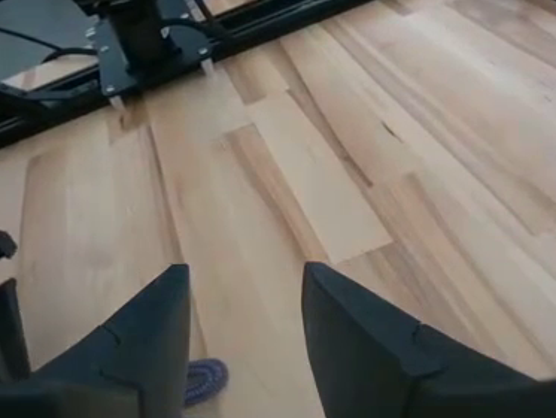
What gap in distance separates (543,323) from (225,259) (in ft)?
0.609

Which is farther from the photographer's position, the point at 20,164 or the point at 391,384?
the point at 20,164

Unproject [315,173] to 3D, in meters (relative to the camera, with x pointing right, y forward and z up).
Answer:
(0.027, 0.377, 0.027)

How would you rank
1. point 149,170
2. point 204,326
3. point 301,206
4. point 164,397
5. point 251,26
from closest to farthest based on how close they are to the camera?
point 164,397
point 204,326
point 301,206
point 149,170
point 251,26

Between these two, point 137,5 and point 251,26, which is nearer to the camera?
point 137,5

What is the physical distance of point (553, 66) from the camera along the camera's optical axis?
41.1cm

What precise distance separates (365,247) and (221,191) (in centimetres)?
12.4

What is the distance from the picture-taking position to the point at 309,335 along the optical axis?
0.101 meters

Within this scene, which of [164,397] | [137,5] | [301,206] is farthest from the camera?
[137,5]

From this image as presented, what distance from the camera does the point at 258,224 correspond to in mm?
353

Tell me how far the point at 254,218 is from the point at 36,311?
0.174m

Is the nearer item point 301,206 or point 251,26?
point 301,206

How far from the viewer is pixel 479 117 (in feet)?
1.272

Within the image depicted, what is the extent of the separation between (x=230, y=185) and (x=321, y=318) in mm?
300

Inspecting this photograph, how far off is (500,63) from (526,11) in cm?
8.6

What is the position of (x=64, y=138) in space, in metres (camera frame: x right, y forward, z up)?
(-0.227, 0.486, 0.075)

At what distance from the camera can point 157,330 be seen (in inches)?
2.76

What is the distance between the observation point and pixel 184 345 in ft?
0.284

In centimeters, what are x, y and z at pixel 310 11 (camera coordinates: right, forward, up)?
(3.4, 53.2, 21.5)

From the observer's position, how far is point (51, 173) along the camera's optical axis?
1.472ft

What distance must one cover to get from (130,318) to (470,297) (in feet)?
0.824

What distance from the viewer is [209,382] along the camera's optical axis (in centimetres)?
27.4

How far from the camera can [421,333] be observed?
7.6cm
